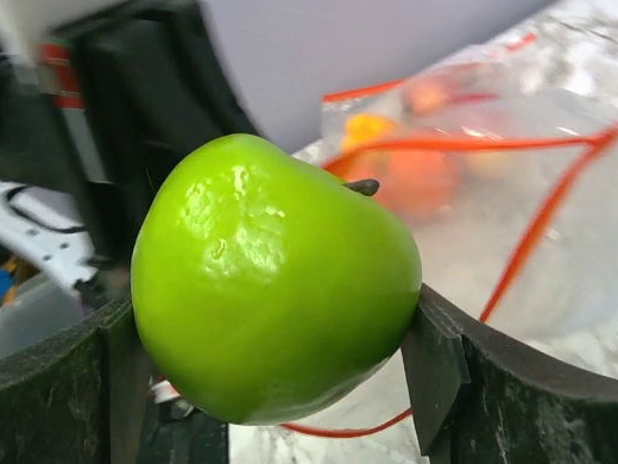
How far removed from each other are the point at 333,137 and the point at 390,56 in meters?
0.13

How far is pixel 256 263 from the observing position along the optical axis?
99 mm

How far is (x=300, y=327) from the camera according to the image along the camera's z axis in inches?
3.98

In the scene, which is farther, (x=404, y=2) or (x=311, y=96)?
(x=311, y=96)

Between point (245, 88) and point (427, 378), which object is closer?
point (427, 378)

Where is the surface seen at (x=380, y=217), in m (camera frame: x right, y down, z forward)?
(0.017, -0.004, 0.114)

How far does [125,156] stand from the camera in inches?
6.34

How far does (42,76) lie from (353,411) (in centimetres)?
33.5

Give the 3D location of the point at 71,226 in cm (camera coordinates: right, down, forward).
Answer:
(-22.4, -0.5, 43.6)

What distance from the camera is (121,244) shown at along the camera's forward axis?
0.19 meters

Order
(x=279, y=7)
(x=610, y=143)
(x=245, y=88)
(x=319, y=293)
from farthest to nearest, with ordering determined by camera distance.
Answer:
(x=245, y=88) > (x=279, y=7) > (x=610, y=143) > (x=319, y=293)

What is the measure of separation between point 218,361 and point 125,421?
3.0cm

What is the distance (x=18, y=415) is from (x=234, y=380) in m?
0.04

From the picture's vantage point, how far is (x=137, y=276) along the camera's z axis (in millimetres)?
115

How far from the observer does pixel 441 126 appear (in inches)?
18.22

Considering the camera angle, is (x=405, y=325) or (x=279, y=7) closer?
(x=405, y=325)

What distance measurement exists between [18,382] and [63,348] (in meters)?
0.02

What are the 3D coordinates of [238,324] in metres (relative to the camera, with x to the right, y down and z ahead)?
(-0.015, 0.020, 0.100)

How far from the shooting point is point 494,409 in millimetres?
76

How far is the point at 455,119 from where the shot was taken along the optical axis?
1.527ft

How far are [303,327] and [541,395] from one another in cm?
5.1

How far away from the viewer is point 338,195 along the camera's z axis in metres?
0.11

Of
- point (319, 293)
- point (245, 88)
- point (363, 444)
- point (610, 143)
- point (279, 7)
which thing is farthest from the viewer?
point (245, 88)
